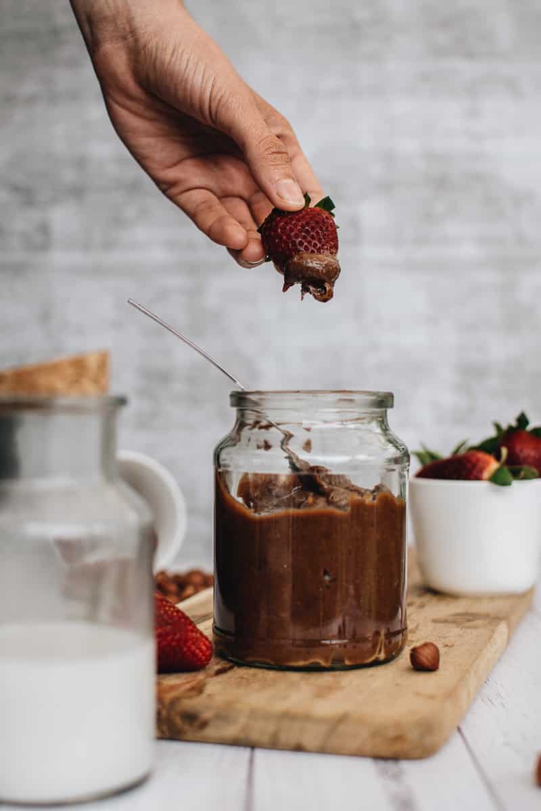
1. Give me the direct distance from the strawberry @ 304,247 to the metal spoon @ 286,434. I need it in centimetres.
Roughly 9.3 centimetres.
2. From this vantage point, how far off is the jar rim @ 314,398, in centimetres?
Roughly 65.0 centimetres.
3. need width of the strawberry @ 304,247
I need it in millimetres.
Roughly 35 millimetres.
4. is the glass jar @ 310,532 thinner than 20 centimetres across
Yes.
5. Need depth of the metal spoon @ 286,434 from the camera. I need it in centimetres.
Roughly 65.7 centimetres.
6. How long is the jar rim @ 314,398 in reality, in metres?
Roughly 0.075 metres.
